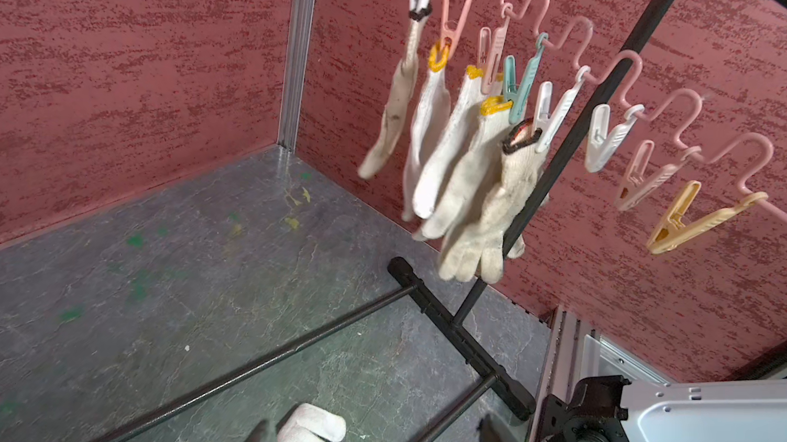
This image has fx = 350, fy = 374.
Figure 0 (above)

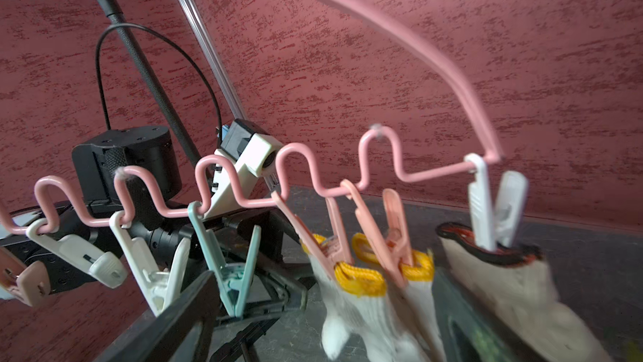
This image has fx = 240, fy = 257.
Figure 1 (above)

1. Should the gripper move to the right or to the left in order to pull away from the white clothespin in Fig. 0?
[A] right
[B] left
[B] left
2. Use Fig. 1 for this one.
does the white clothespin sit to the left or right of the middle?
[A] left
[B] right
[A] left
